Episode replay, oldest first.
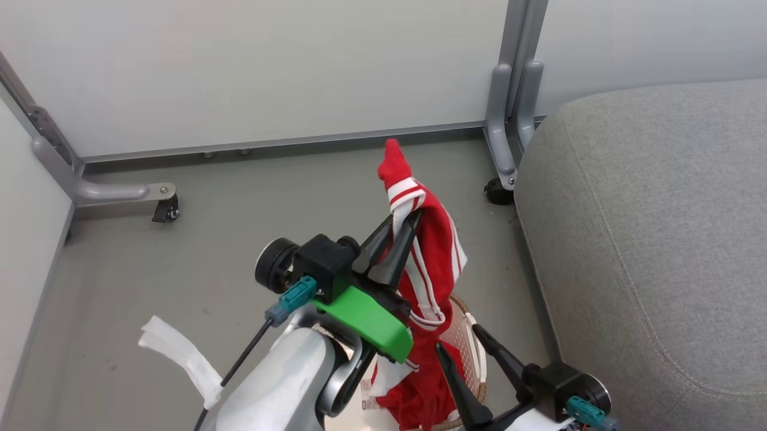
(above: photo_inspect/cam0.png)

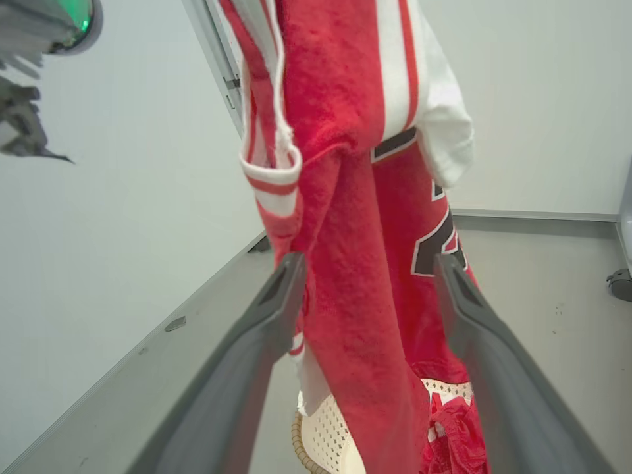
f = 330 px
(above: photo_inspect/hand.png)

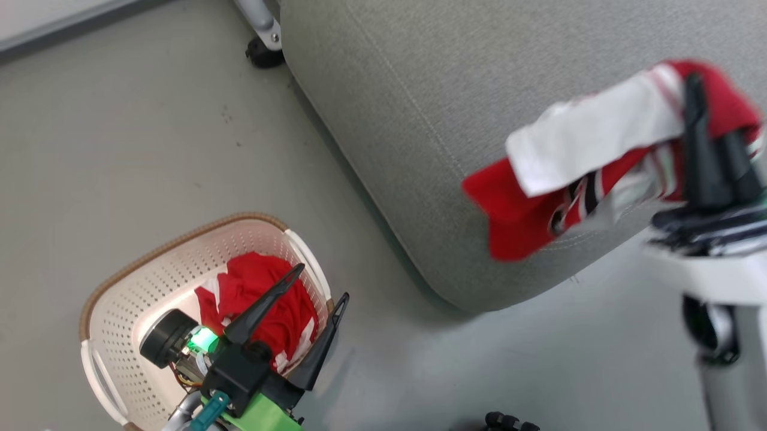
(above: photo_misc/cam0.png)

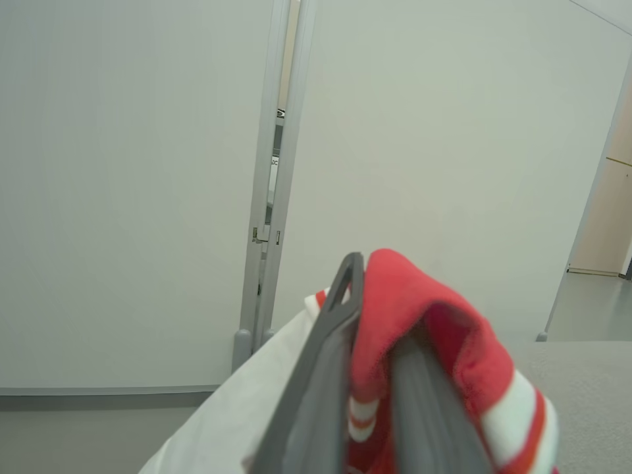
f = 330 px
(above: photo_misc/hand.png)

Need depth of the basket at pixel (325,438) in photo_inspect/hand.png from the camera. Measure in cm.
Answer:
The camera is 45.6 cm from the basket at pixel (325,438) in photo_inspect/hand.png.
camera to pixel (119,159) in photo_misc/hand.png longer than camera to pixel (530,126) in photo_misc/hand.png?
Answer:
nope
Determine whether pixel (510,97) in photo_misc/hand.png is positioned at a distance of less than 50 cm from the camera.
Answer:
nope
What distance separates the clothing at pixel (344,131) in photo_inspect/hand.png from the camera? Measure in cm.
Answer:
It's roughly 10.9 cm from the lens.
